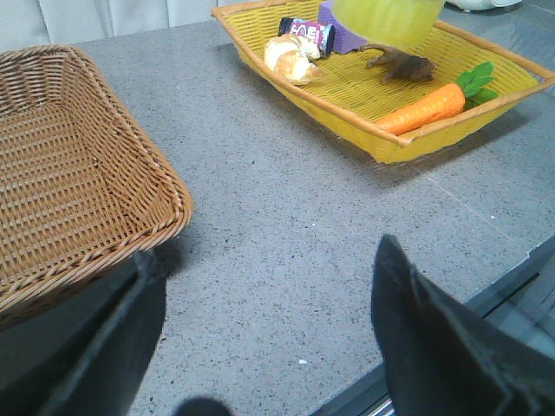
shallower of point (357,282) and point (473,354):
point (473,354)
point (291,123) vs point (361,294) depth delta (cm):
18.2
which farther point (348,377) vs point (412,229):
point (412,229)
